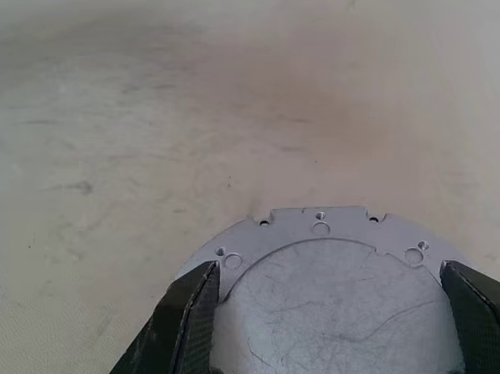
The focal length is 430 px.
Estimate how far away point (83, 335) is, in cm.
12.4
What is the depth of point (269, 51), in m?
0.213
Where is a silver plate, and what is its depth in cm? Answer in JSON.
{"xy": [336, 355], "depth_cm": 9.1}
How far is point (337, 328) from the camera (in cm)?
9.5
